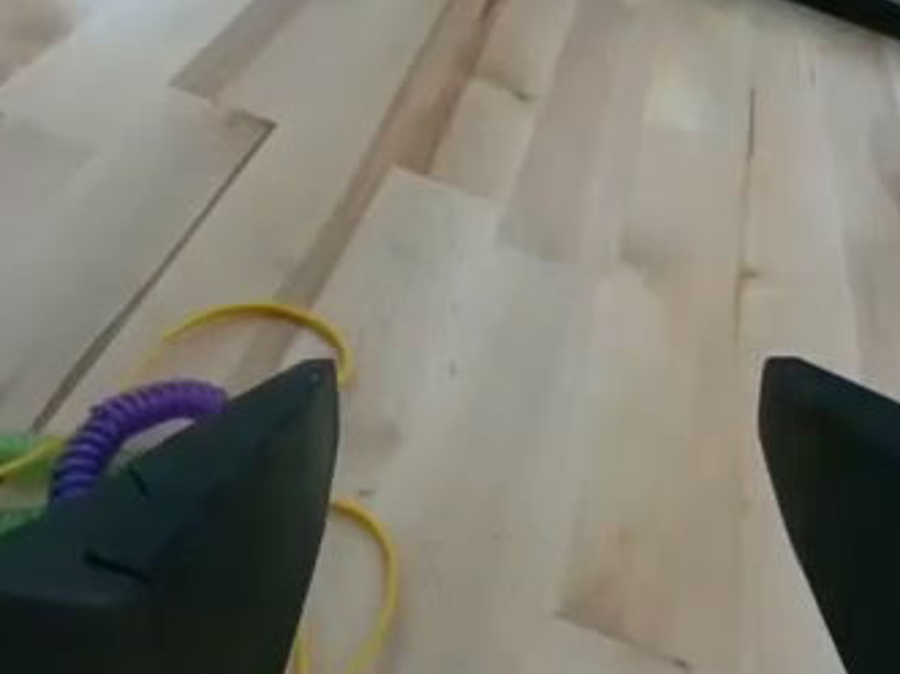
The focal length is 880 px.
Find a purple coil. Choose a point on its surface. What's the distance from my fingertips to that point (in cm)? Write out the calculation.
Where the fingertips would meet: pixel (557, 391), depth ≈ 11.0 cm
Purple coil: pixel (161, 403), depth ≈ 20.5 cm
Ahead = object depth - fingertip depth = 20.5 - 11.0 = 9.5 cm
Right of the fingertips ≈ -8.3 cm
Down from the fingertips ≈ 2.0 cm
Distance = √(ahead² + right² + down²) = √(9.5² + (-8.3)² + 2.0²) = 12.8 cm
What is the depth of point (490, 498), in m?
0.23
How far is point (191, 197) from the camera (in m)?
0.28
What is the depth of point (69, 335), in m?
0.23
